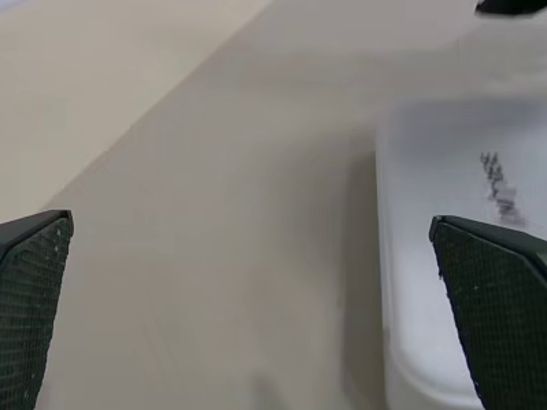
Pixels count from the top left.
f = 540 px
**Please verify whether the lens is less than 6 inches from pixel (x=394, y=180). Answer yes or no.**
no

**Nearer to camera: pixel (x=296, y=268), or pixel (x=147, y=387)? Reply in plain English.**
Pixel (x=147, y=387) is closer to the camera.

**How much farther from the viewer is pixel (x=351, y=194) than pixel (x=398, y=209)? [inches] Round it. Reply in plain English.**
Around 2 inches deeper.

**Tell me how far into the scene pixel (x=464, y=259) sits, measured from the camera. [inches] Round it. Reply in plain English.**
Its depth is about 4 inches.

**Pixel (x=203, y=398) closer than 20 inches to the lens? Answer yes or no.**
yes

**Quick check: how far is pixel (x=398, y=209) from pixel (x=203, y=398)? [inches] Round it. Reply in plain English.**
It's about 4 inches.

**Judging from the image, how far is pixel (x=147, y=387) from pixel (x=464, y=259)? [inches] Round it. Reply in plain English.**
Straight line: 5 inches.

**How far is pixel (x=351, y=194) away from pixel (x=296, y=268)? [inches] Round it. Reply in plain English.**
The distance is about 2 inches.

